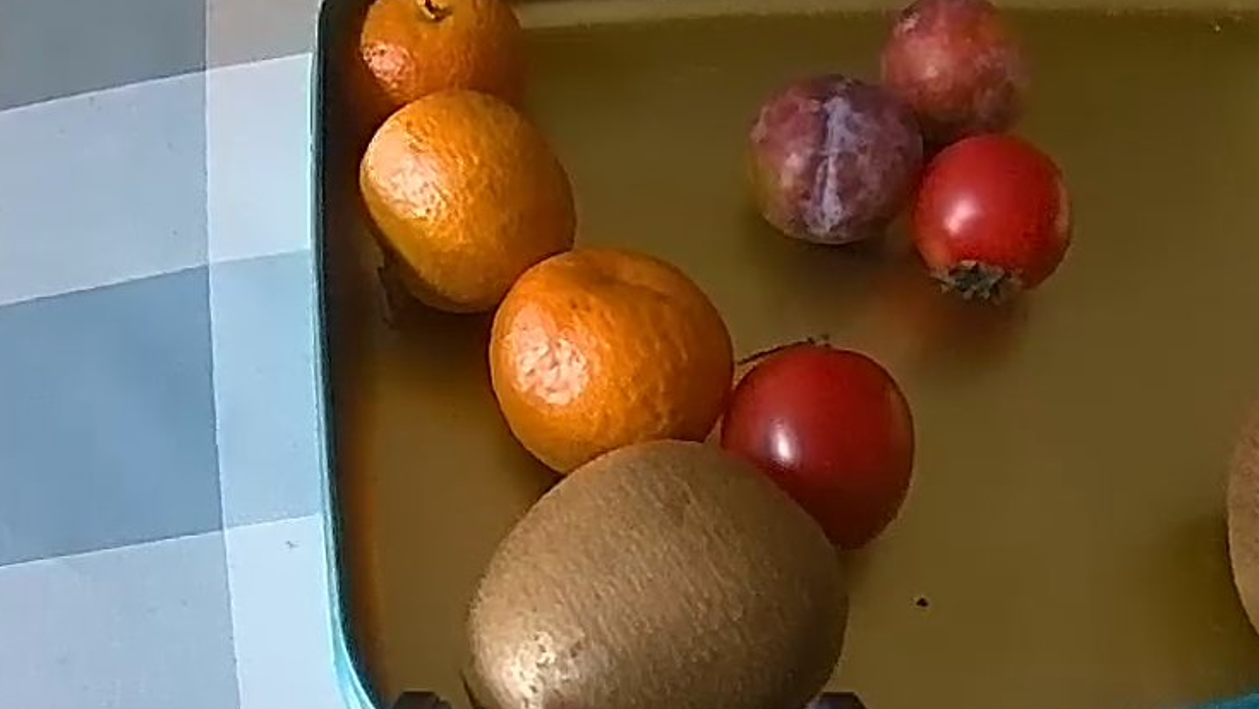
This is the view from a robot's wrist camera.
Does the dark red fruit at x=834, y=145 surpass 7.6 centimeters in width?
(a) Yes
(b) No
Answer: b
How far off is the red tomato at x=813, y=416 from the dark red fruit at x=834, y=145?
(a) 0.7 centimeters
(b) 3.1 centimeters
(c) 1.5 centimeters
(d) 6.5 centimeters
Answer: d
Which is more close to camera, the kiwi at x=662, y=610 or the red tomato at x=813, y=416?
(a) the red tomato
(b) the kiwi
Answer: b
